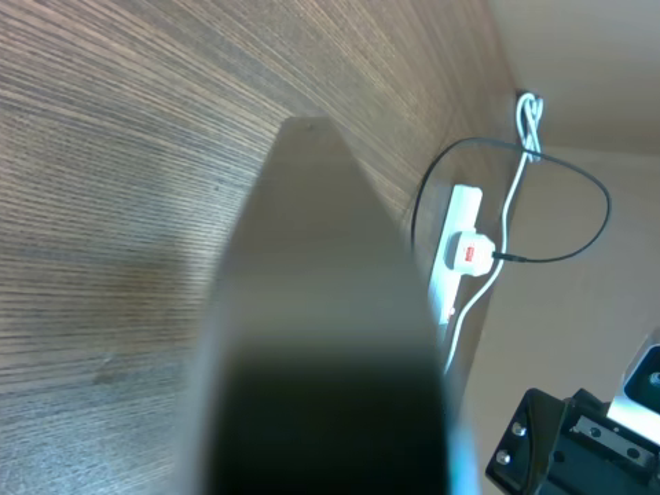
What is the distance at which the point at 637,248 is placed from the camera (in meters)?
0.799

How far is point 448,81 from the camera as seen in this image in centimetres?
46.2

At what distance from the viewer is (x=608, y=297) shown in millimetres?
812

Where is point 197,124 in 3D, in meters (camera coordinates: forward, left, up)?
(0.210, 0.064, 0.059)

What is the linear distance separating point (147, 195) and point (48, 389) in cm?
9.0

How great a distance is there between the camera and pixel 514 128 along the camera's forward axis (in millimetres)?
744

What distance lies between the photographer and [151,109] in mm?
188

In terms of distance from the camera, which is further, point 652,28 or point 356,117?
point 652,28

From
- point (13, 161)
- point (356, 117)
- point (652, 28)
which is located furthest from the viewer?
point (652, 28)

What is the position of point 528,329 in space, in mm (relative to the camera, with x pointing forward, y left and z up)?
(868, -378, -156)

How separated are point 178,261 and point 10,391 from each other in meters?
0.087

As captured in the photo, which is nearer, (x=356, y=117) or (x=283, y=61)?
(x=283, y=61)

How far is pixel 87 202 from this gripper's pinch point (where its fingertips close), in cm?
13.1

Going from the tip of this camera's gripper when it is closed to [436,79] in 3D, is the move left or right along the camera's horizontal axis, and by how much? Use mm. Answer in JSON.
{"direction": "right", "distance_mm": 108}

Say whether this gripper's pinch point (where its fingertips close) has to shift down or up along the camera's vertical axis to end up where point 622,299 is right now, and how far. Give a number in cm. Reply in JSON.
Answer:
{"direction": "down", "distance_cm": 5.6}

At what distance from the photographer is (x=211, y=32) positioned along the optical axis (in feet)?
0.673

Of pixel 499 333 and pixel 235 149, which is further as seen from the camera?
pixel 499 333

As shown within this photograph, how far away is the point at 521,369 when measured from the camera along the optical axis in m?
0.867

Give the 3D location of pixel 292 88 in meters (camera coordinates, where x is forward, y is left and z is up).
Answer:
(0.263, 0.023, 0.094)

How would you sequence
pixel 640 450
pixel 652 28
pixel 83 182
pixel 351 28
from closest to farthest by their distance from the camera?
1. pixel 83 182
2. pixel 640 450
3. pixel 351 28
4. pixel 652 28

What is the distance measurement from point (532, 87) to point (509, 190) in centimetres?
19.0

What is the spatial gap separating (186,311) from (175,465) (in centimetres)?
9.3

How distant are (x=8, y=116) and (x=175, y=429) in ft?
0.579

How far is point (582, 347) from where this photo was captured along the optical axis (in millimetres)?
824

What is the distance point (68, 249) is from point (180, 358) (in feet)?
0.294

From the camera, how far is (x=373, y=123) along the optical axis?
352mm

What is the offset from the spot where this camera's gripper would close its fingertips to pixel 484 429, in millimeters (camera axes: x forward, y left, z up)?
(797, -310, -326)
